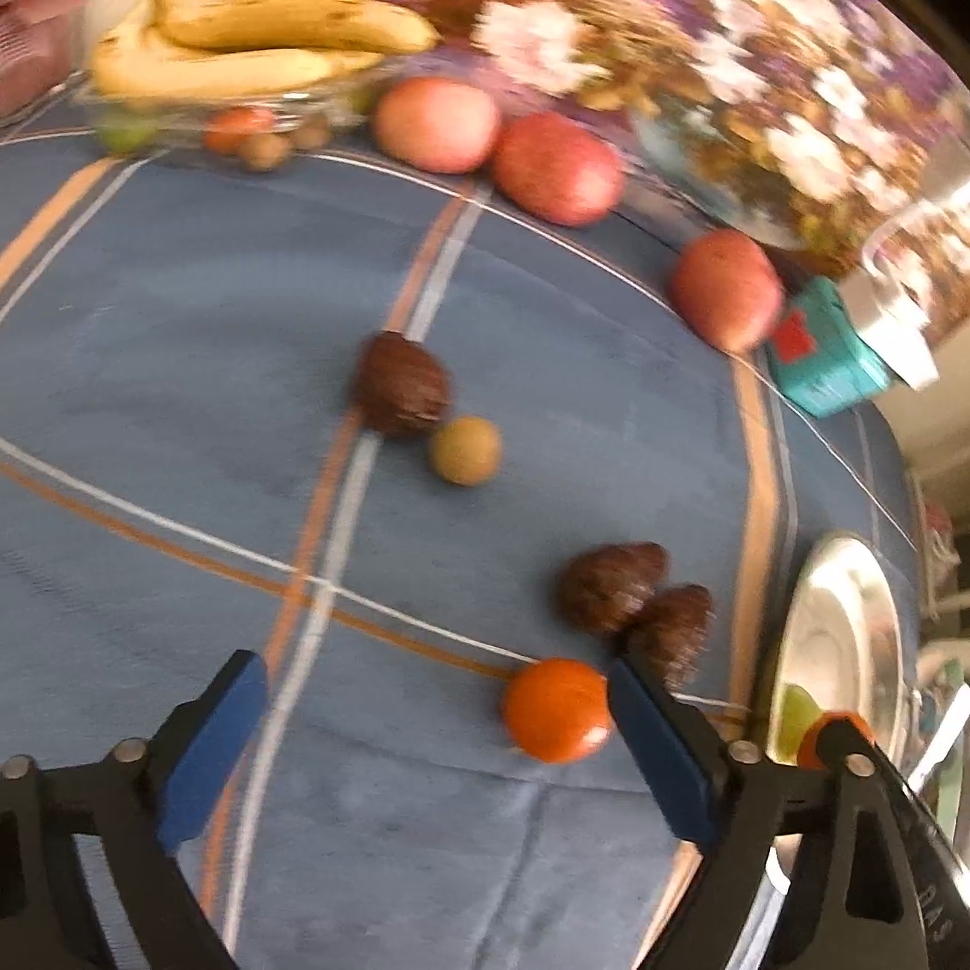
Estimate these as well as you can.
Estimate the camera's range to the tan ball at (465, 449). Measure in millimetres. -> About 150 millimeters.
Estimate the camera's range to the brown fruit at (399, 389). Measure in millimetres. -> About 143 millimeters.
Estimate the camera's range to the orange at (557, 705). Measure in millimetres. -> About 131 millimeters.
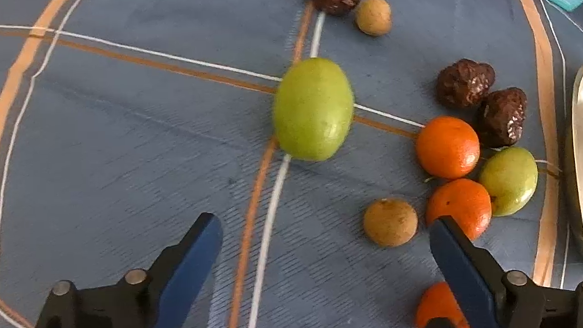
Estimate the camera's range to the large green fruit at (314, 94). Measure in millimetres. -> About 130 millimeters.
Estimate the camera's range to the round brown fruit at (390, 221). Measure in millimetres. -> About 133 millimeters.
